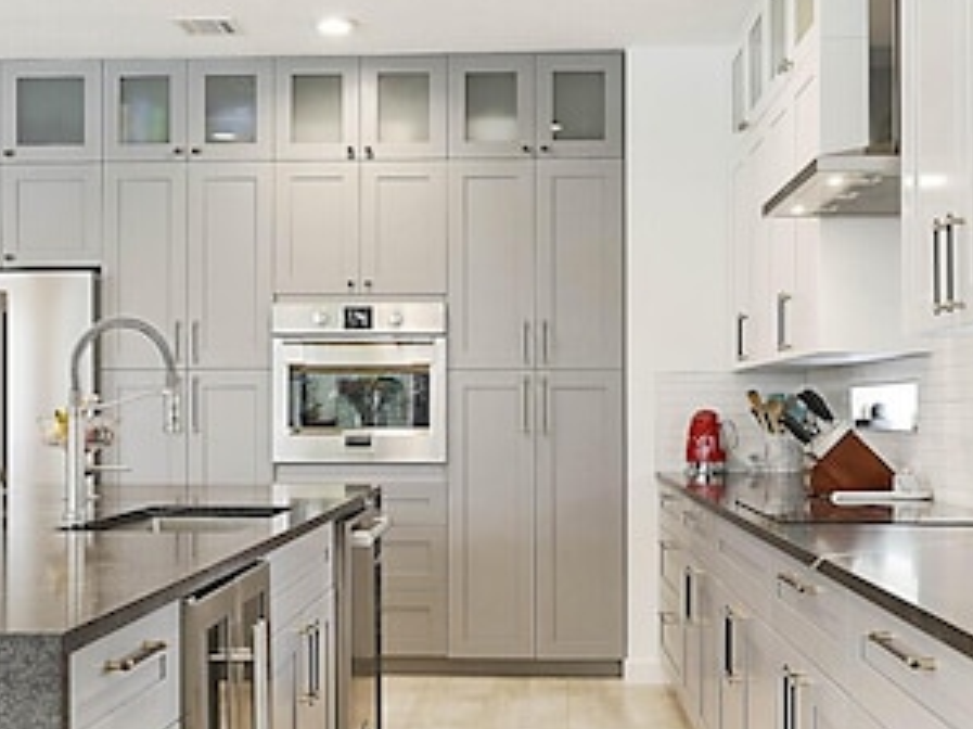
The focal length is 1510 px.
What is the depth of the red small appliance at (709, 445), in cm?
600.4
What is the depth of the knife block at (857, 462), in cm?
444.5
